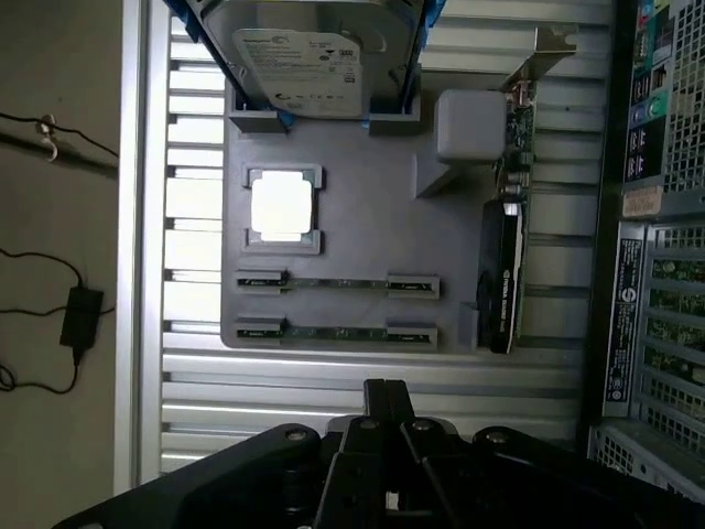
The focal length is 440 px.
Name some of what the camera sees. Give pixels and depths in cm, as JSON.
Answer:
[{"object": "slatted aluminium table", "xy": [197, 380], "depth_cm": 33.5}, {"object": "expansion card", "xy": [502, 276], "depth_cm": 25.1}, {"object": "ram", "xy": [337, 333], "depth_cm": 32.5}, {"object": "square silver processor", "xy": [284, 207], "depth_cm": 30.8}, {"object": "silver hard drive", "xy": [299, 55], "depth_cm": 22.0}]

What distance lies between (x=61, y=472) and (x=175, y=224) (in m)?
1.25

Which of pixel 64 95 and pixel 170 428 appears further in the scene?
pixel 64 95

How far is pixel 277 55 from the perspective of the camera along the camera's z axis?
8.67 inches

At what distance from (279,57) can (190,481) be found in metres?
0.20

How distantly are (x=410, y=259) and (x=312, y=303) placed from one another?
8.0 centimetres

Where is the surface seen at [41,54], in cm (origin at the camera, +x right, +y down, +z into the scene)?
(-83.9, -58.2, 116.0)

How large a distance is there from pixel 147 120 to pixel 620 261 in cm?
36.7

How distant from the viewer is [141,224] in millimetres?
333

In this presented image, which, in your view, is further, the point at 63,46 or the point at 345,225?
the point at 63,46

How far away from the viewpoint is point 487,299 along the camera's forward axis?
0.886ft

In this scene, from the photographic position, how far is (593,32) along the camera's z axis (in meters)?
0.32

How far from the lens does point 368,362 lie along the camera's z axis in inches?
12.94

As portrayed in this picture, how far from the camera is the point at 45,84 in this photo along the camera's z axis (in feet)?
3.81

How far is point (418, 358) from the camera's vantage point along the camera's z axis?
1.076 ft

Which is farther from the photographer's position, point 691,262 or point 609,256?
point 609,256

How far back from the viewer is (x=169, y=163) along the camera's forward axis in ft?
1.08

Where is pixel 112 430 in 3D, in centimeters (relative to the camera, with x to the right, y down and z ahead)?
(-65.8, 44.3, 118.3)
